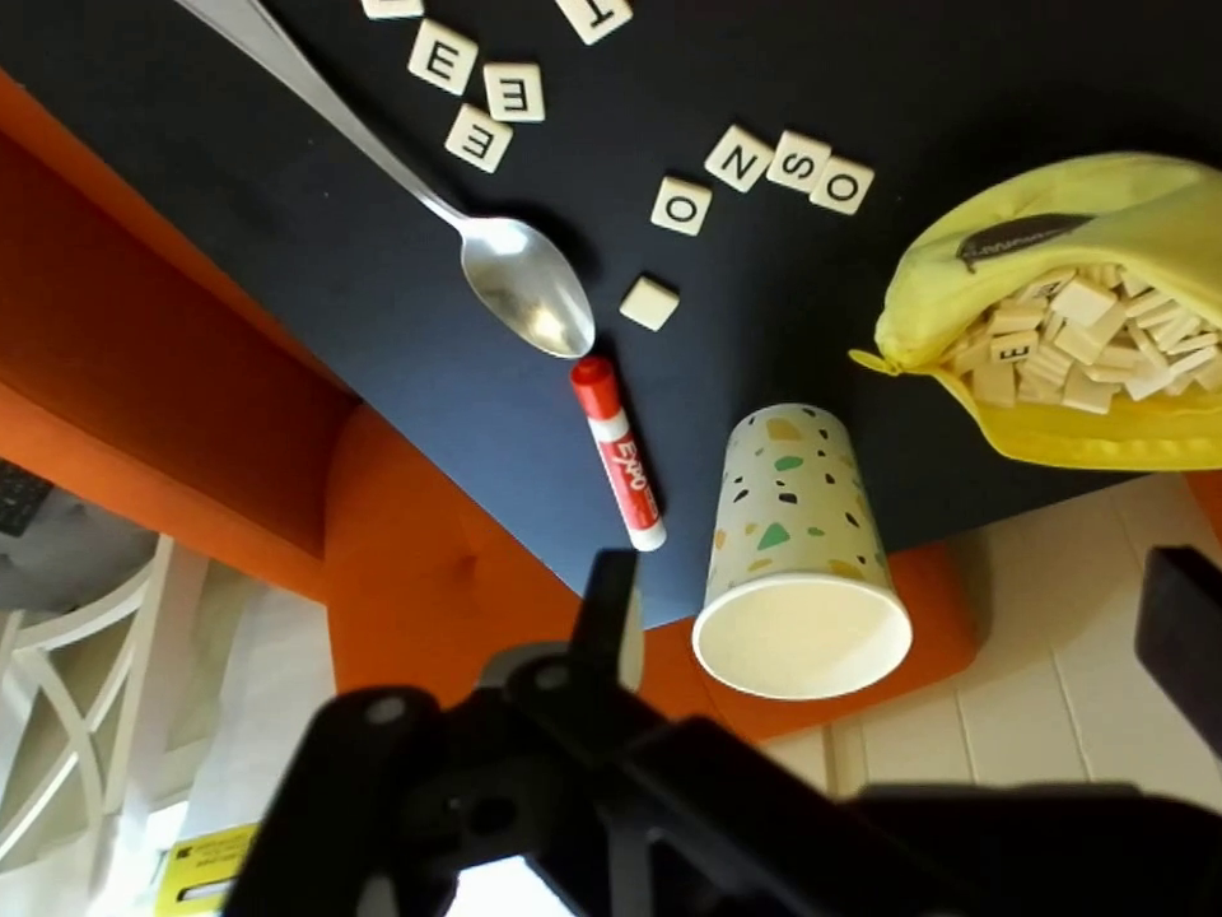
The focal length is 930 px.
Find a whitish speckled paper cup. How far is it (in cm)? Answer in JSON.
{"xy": [792, 510], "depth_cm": 37.3}
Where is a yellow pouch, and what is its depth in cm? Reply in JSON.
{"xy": [1123, 204], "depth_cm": 32.2}
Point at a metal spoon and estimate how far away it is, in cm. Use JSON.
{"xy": [523, 280], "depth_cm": 36.8}
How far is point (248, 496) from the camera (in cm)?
89.0
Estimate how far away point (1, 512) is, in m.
1.073
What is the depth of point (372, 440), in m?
0.944
